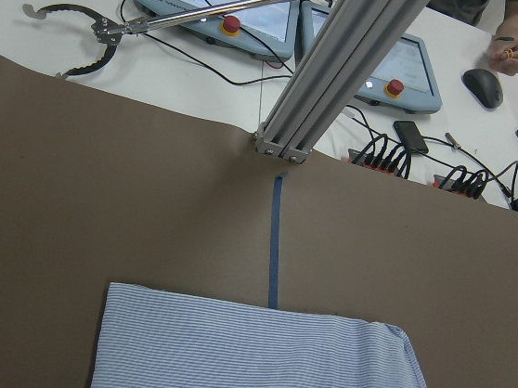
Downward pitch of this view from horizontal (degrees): 52
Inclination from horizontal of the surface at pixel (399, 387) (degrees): 21
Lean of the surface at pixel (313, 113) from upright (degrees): 2
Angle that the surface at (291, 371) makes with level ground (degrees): 1
